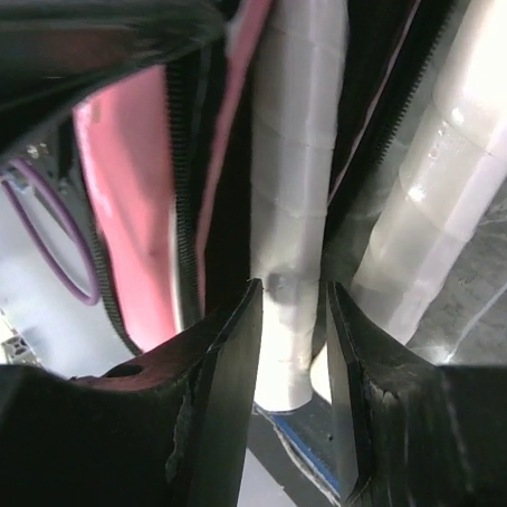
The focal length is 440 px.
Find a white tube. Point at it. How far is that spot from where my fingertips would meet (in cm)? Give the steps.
Where the fingertips would meet: at (293, 291), depth: about 14.9 cm
White tube: at (302, 54), depth: about 10.6 cm
Ahead = object depth - fingertip depth = 10.6 - 14.9 = -4.3 cm
Right of the fingertips: about 0.4 cm
Down from the fingertips: about -6.3 cm
Distance = sqrt(ahead^2 + right^2 + down^2) = sqrt((-4.3)^2 + 0.4^2 + (-6.3)^2) = 7.6 cm
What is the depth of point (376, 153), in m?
0.145
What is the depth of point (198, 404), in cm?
6.8
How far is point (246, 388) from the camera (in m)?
0.112
